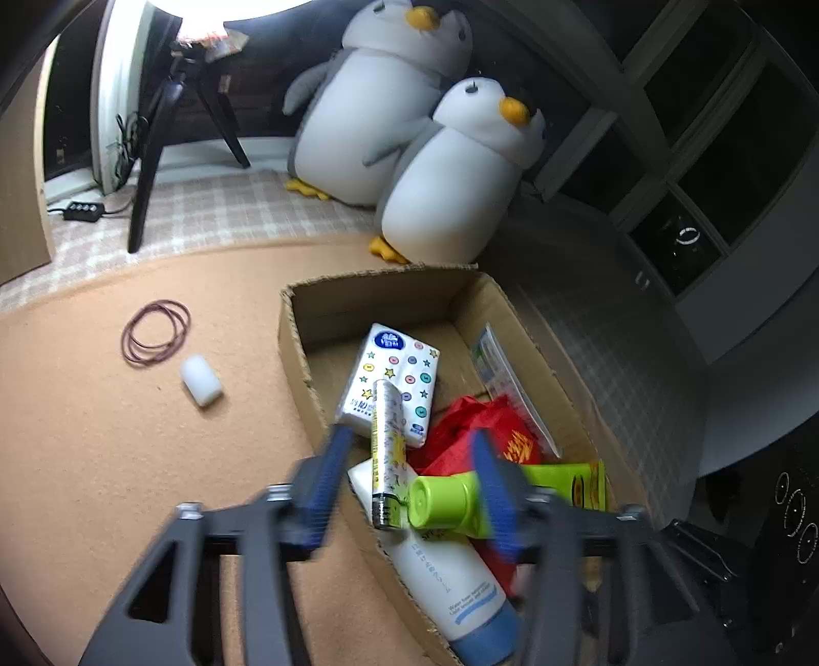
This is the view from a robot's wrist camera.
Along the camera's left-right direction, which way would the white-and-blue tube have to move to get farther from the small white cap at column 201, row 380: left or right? right
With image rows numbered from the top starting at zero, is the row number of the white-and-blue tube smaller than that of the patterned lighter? no
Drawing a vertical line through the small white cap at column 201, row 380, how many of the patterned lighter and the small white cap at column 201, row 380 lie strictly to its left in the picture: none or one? none
